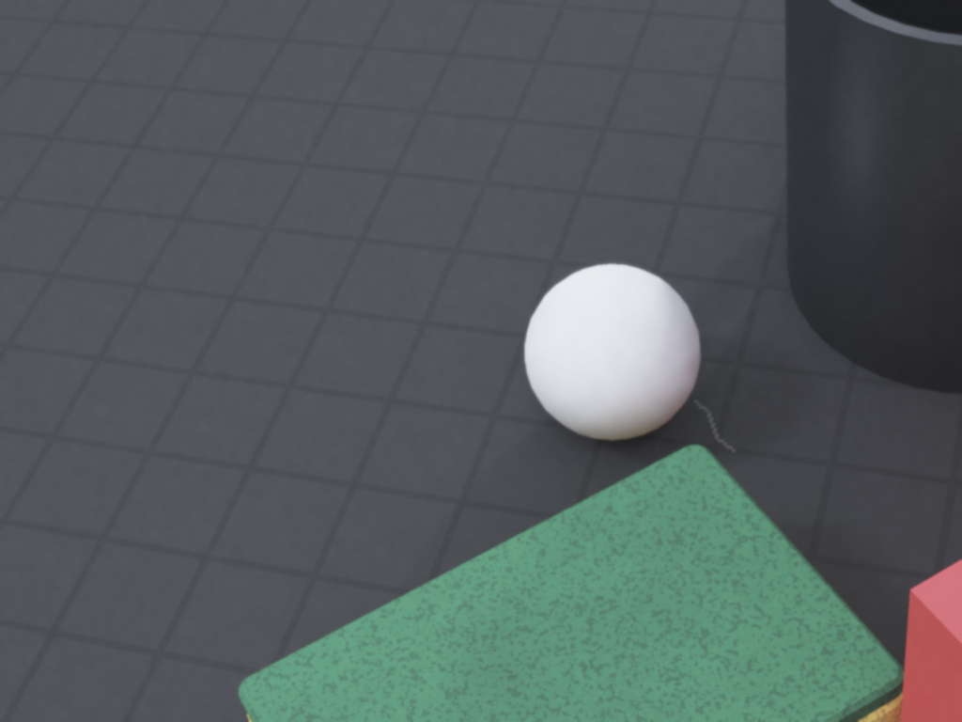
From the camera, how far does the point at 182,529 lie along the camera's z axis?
1.361 feet

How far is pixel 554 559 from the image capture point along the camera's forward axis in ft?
1.17

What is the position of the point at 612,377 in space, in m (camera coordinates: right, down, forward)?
(0.029, 0.004, 0.389)

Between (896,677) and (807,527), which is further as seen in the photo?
(807,527)

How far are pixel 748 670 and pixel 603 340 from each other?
0.284 ft

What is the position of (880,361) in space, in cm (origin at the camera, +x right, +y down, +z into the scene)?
(9.3, 0.0, 41.5)

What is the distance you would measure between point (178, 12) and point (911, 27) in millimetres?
279

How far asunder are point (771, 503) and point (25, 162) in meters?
0.25

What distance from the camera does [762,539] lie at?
0.35 metres

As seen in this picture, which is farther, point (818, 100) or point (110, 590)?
point (110, 590)

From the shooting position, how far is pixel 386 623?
0.35 metres

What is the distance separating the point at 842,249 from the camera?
401mm

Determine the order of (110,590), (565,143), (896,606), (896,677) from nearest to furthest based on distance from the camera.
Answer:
(896,677) < (896,606) < (110,590) < (565,143)

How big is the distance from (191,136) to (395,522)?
16.0cm

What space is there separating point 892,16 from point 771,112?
0.06 metres

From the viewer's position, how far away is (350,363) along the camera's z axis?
0.45 meters

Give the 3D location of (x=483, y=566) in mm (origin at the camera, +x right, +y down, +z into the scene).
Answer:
(0, 41, 357)

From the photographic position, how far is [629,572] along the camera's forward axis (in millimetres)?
352

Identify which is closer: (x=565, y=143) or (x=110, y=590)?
(x=110, y=590)

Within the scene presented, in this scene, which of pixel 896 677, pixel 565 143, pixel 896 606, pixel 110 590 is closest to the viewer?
pixel 896 677

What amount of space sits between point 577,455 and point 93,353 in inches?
5.18

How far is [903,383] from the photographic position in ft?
1.37

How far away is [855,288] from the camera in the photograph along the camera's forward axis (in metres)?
0.41
